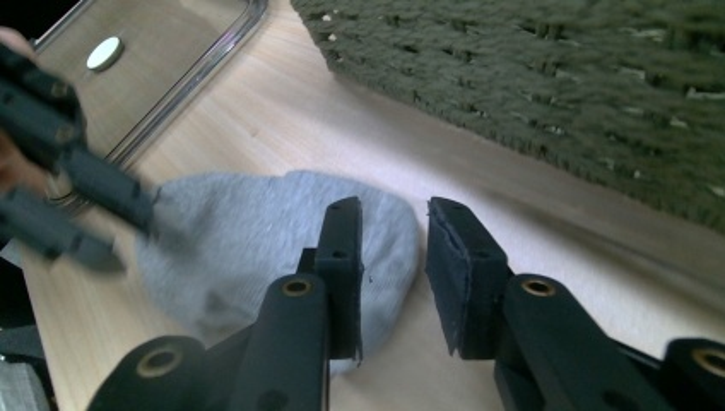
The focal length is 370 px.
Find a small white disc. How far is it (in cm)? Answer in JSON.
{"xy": [105, 52], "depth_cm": 31.2}
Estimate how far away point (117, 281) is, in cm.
18.7
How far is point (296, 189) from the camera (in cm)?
16.6
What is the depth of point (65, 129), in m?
0.137
